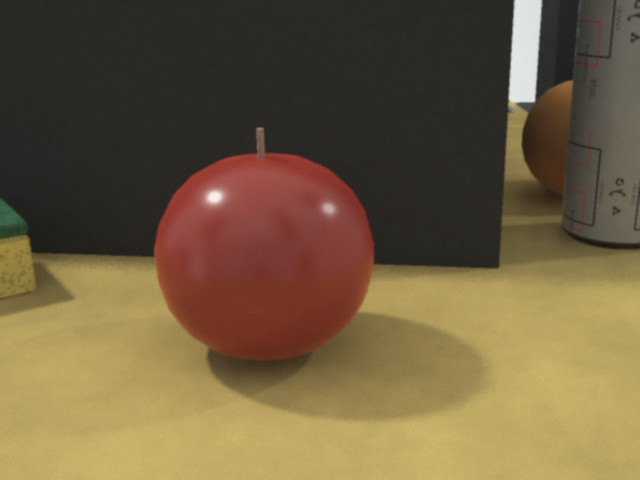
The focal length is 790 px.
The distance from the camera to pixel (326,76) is 35.4 cm.
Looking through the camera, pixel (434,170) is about 36.0 cm away.
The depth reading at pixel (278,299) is 25.1 cm.
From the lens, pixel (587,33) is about 37.3 cm away.
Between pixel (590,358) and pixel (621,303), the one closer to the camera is pixel (590,358).
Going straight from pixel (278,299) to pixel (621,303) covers 16.1 cm.
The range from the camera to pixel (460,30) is 33.9 cm.
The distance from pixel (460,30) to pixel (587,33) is 7.5 cm.
